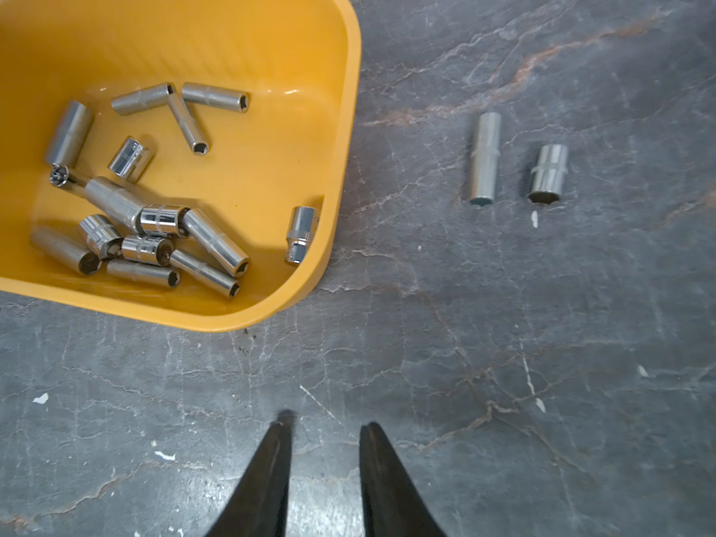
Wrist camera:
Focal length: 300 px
Operator: What distance separates pixel (436, 359) from the camera? I need it in metres.
Robot: 0.167 meters
Operator: Guess how far pixel (294, 170) is from the lens. I need it in metres.
Robot: 0.189 meters
Operator: Which is closer to the camera if you compare pixel (347, 458) and pixel (489, 82)?
Robot: Pixel (347, 458)
